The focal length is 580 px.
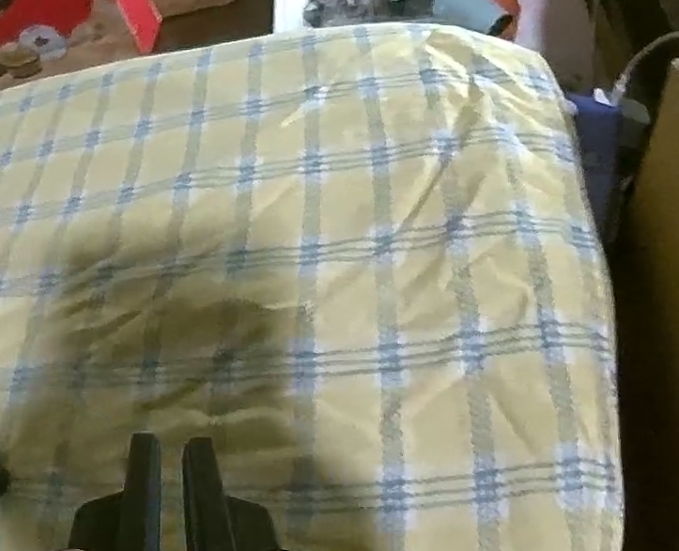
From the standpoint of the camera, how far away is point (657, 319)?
209mm

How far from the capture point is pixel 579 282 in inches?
7.88

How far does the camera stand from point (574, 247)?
0.21m

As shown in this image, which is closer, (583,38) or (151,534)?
(151,534)

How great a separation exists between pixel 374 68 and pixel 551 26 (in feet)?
1.33

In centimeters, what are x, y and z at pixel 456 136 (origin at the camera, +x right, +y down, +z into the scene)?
(5.3, -5.9, 24.3)

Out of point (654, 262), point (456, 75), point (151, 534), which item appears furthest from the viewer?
point (456, 75)

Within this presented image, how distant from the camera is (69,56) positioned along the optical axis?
0.59m

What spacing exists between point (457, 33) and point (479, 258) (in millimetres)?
144

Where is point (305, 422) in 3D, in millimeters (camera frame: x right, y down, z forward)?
(-10, 47, 184)

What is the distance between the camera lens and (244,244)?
0.742 feet

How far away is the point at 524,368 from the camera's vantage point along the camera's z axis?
0.18 m

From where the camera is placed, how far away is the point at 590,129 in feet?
0.84

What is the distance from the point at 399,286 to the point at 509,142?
0.09 metres

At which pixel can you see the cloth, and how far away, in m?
(366,241), 0.220 m

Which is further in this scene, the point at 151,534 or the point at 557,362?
the point at 557,362

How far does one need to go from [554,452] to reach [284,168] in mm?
157

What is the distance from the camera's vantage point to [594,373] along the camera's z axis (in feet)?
0.59
